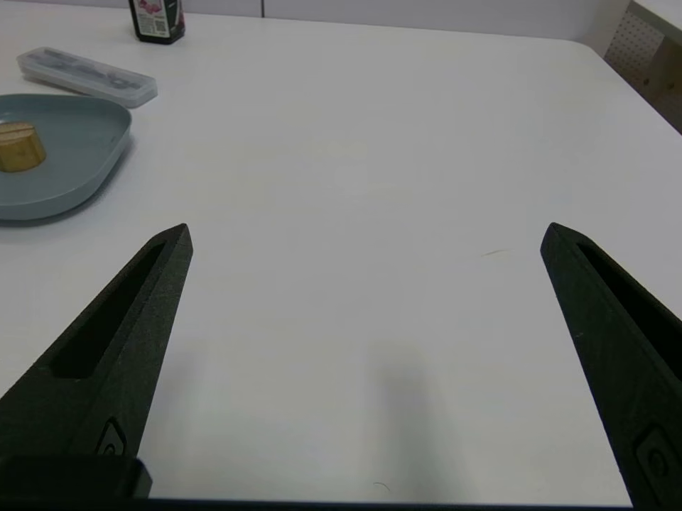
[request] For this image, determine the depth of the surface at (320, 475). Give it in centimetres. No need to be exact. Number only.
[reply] 18
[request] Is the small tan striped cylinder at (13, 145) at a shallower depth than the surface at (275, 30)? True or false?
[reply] True.
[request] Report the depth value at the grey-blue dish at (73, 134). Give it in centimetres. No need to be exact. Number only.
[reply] 33
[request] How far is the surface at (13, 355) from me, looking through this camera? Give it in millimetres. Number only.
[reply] 204
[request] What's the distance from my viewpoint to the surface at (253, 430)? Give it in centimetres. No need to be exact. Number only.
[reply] 19
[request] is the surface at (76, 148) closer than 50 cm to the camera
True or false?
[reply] True.
